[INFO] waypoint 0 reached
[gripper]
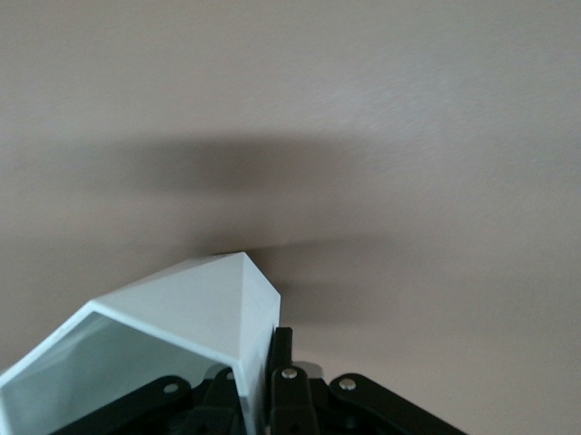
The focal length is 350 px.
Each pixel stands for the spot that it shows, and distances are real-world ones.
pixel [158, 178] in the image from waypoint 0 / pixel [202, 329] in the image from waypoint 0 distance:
0.12 m.
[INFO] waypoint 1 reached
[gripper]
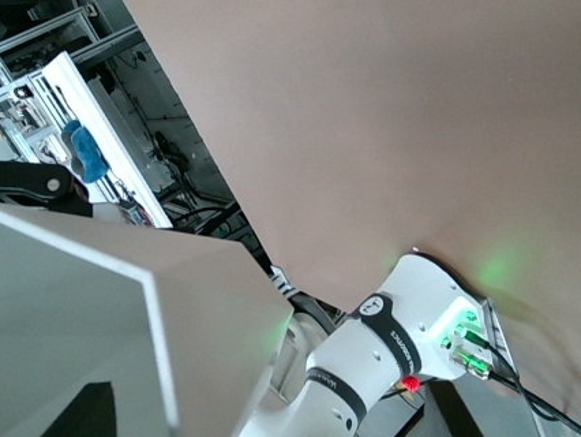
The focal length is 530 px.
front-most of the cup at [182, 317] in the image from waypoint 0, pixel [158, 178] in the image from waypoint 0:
The cup at [182, 317] in the image from waypoint 0.
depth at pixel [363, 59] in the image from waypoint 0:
0.18 m.
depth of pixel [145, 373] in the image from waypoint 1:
0.21 m.
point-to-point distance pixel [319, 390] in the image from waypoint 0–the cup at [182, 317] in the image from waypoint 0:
0.05 m.
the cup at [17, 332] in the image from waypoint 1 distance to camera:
0.18 m.
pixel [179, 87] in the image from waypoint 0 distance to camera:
0.19 m.
